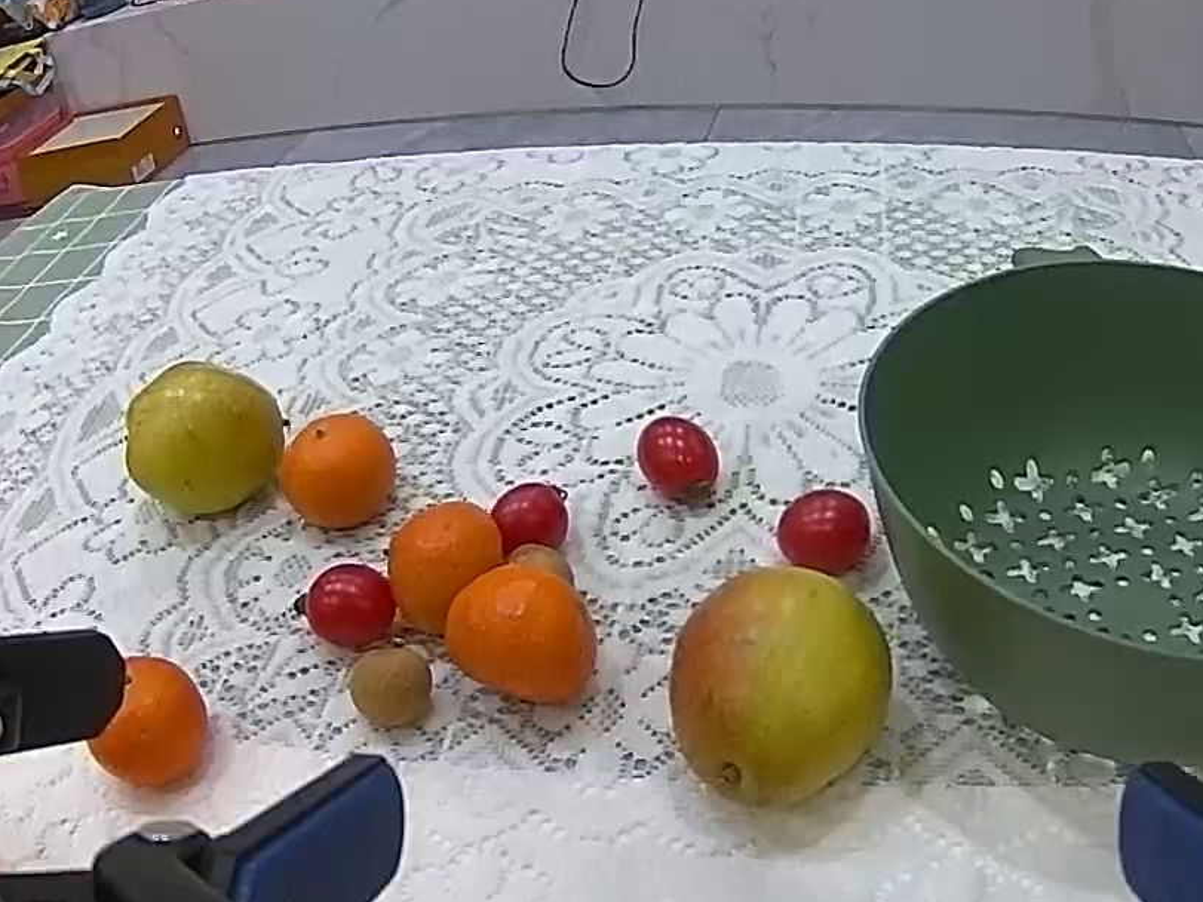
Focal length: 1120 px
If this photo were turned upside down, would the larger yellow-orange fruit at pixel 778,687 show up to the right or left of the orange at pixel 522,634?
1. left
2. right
1.
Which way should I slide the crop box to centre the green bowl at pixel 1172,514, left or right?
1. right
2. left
1.
